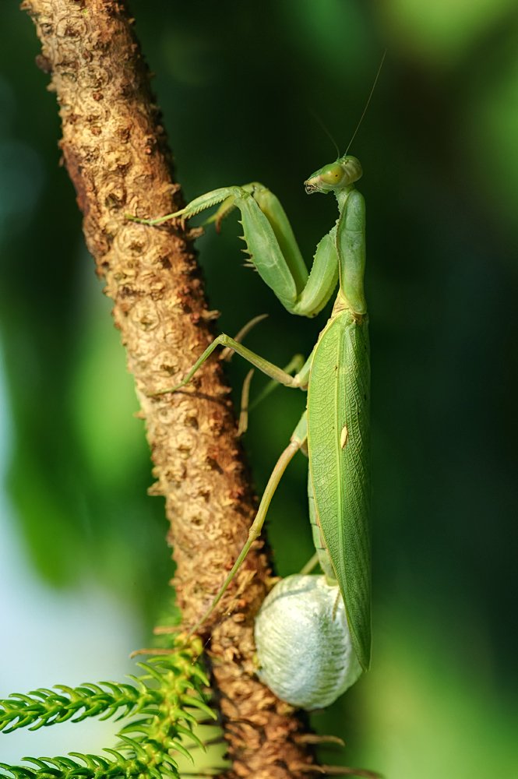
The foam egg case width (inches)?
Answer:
The true width of the foam egg case is 0.5 inches.
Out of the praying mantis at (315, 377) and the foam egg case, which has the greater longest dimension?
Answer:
Of the praying mantis at (315, 377) and the foam egg case, the object with the longer maximum extent is the praying mantis.
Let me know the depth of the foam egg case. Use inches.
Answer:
Along the camera's viewing axis, the foam egg case is 5.4 inches out.
